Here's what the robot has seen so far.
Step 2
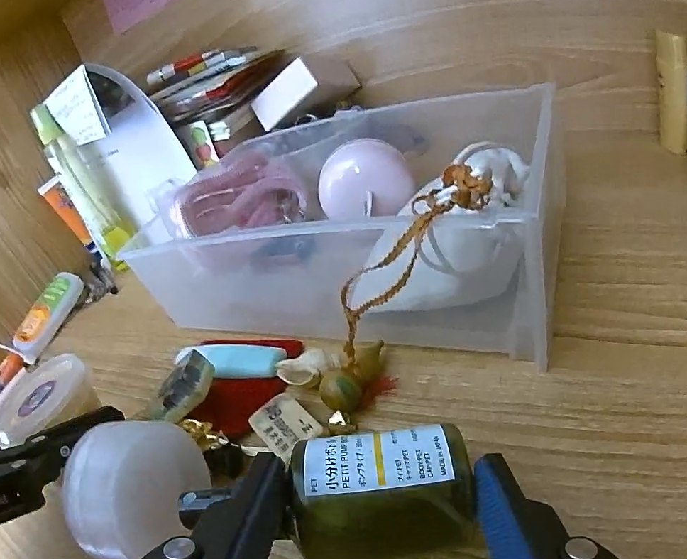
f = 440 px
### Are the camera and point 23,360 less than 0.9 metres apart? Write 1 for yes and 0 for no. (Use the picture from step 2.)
1

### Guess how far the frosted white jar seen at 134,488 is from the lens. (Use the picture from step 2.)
0.133 metres.

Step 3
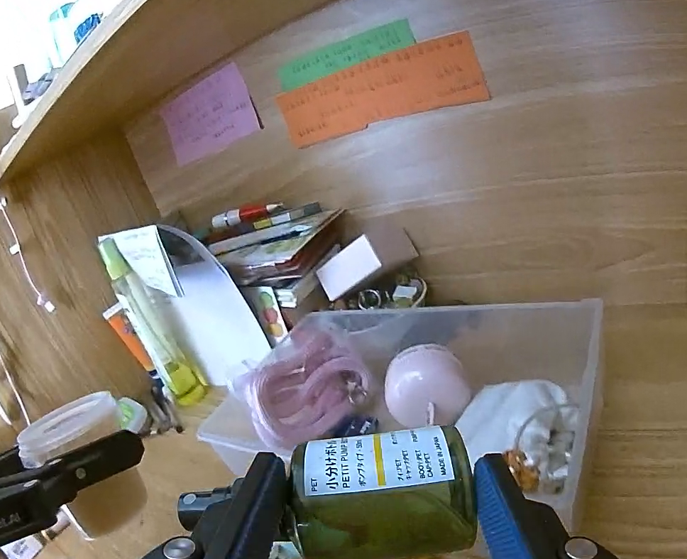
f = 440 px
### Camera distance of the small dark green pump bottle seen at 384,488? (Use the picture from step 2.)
0.099 metres.

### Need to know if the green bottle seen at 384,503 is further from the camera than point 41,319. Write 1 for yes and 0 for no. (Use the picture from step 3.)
0

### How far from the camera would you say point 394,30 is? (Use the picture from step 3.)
0.343 metres.

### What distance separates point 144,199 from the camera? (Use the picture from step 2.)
0.436 metres.

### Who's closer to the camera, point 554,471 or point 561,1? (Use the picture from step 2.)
Point 554,471.

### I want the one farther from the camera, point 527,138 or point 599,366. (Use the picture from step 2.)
Point 527,138.

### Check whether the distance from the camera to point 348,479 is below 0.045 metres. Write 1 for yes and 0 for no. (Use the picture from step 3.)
0

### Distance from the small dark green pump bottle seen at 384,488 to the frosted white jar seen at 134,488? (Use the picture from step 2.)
0.096 metres.

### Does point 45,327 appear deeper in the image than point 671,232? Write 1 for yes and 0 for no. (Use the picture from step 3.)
1

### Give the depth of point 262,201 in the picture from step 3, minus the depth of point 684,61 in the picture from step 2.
0.293 metres.

